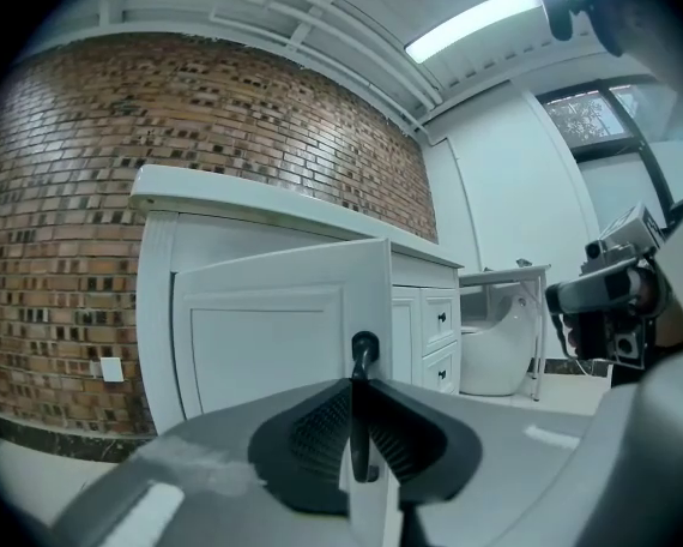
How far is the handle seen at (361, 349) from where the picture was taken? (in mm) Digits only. 109
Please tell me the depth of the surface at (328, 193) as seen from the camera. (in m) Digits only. 0.967
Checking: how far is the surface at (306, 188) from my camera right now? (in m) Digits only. 0.892
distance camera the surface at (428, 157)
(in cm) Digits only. 174.3
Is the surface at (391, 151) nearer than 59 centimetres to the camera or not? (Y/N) N
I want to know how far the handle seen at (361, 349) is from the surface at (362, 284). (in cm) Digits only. 4.2
